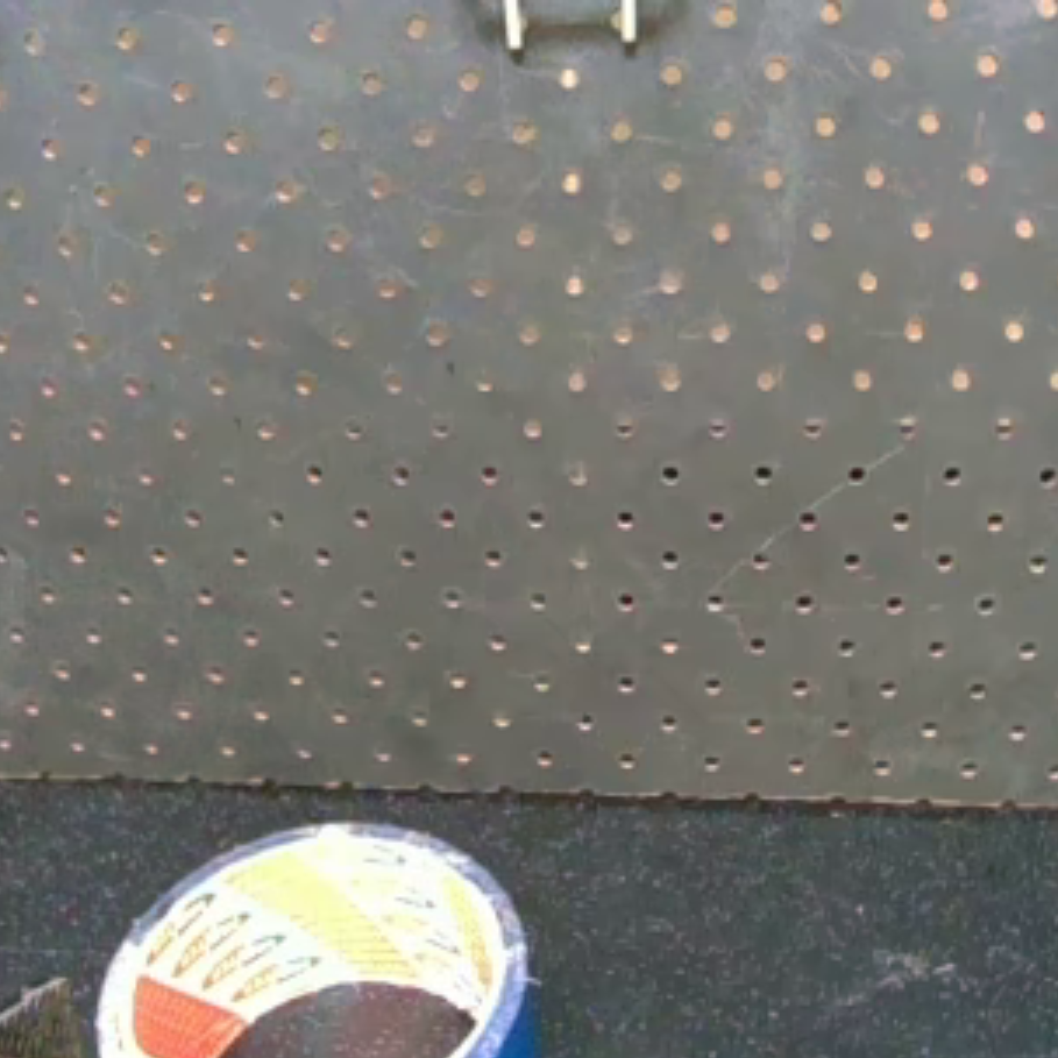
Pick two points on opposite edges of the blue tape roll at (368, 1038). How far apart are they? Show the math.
Physical span ≈ 8.6 cm
Edges: (103, 1038), (535, 1038)
Span in pixels = 535 - 103 = 432 px
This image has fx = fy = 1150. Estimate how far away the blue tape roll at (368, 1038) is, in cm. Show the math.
Distance from the camera = focal length · physical span / span in pixels = 1150 · 8.6 / 432 = 22.9 cm
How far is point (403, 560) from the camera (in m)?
0.338
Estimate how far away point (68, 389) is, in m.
0.329
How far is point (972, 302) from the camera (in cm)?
29.3
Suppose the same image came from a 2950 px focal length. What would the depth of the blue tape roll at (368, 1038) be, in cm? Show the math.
Distance from the camera = focal length · physical span / span in pixels = 2950 · 8.6 / 432 = 58.7 cm
